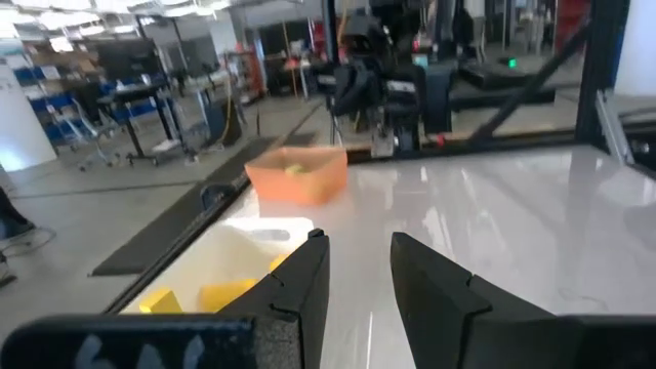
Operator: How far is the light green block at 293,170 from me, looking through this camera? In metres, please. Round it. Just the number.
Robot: 0.61
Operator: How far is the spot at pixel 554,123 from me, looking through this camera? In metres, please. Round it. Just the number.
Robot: 0.68
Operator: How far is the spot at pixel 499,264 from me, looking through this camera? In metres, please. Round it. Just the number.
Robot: 0.36
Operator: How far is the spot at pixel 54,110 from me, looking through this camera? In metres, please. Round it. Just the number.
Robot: 3.79
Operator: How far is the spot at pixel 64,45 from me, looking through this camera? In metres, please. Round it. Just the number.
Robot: 3.67
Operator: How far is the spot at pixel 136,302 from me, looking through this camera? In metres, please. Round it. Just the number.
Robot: 0.31
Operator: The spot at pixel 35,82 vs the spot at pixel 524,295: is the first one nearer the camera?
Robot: Nope.
